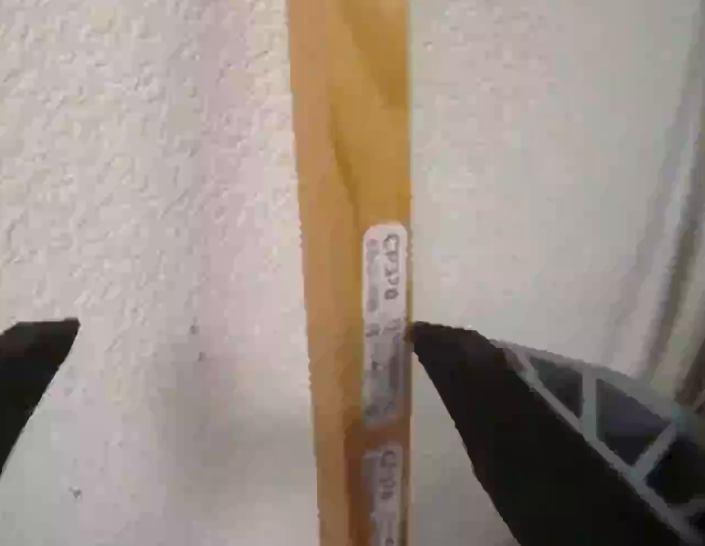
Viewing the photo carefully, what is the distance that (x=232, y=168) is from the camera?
173mm

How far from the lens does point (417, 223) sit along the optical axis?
23.8cm

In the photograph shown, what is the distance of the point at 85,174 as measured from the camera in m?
0.145

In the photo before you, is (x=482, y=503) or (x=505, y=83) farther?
(x=482, y=503)

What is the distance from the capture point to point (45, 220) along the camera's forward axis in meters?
0.145

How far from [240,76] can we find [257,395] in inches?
5.39

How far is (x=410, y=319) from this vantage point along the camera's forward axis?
0.416 feet

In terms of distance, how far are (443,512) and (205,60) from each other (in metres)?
0.365

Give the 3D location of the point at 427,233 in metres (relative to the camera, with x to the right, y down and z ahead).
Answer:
(0.034, -0.017, 0.245)

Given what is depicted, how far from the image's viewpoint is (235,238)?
0.616ft

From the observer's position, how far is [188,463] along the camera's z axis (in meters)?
0.232

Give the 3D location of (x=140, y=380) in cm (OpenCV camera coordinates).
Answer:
(-7.7, 4.2, 19.5)

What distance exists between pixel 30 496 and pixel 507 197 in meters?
0.244

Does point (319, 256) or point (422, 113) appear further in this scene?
point (422, 113)

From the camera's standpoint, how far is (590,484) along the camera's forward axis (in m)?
0.073

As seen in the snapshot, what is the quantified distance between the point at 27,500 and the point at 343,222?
179 millimetres

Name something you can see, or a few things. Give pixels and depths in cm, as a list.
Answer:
- pale wooden pole (351, 120): 10.5 cm

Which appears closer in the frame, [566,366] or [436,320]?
[566,366]
